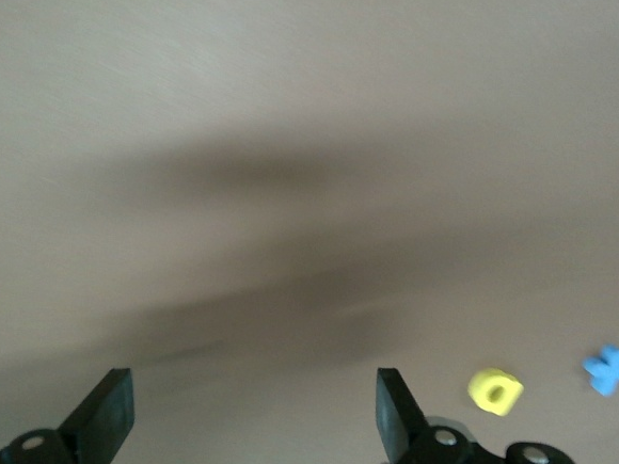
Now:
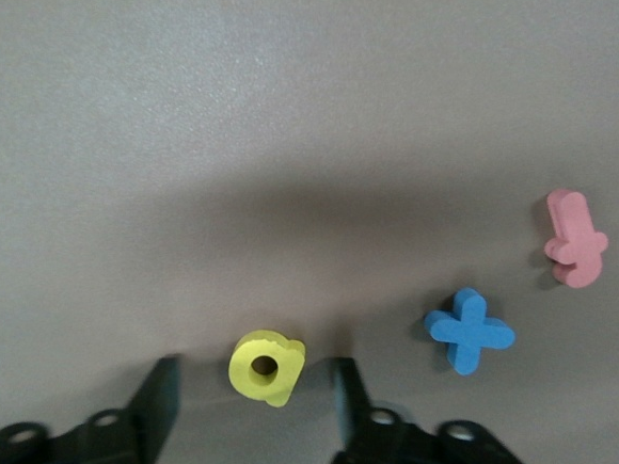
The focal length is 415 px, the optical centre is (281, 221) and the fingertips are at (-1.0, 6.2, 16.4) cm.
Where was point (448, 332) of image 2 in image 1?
[601, 371]
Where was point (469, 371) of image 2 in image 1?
[608, 393]
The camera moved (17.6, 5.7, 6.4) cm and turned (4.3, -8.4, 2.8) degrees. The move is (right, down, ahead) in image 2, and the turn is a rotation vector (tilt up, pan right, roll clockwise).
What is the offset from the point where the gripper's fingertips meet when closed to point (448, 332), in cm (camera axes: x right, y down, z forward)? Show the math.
In image 1: (601, 371)
Lens distortion: small
With the camera's turn undone = (601, 371) rotated by (-4.3, 8.4, -2.8) degrees = (734, 412)
Shift in x = 734 - 448 = 286 px
Pixels from centre = 734 - 281 = 453 px
Depth = (focal length * move right - pixels from centre * move ahead) / shift = (415 * 17.6 - 453 * 6.4) / 286 = (7304 - 2899.2) / 286 = 4404.8 / 286 = 15.4 cm
Right of the camera = (x - centre x) * depth / focal length = (448 - 281) * 15.4 / 415 = 6.2 cm
Down from the camera = (y - centre y) * depth / focal length = (332 - 221) * 15.4 / 415 = 4.1 cm
Offset = (right, down, depth) - fingertips = (6.2, 4.1, 15.4) - (-1.0, 6.2, 16.4) = (7.2, -2.1, -1.0) cm
Between the fingers? no
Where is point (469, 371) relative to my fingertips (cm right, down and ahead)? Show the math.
In image 1: (608, 393)
Lens distortion: small
With the camera's turn undone = (608, 393) rotated by (-4.3, 8.4, -2.8) degrees = (747, 439)
Shift in x = 747 - 469 = 278 px
Pixels from centre = 747 - 281 = 466 px
Depth = (focal length * move right - pixels from centre * move ahead) / shift = (415 * 17.6 - 466 * 6.4) / 278 = (7304 - 2982.4) / 278 = 4321.6 / 278 = 15.5 cm
Right of the camera = (x - centre x) * depth / focal length = (469 - 281) * 15.5 / 415 = 7.0 cm
Down from the camera = (y - centre y) * depth / focal length = (371 - 221) * 15.5 / 415 = 5.6 cm
Offset = (right, down, depth) - fingertips = (7.0, 5.6, 15.5) - (-1.0, 6.2, 16.4) = (8.0, -0.6, -0.9) cm
Between the fingers? no
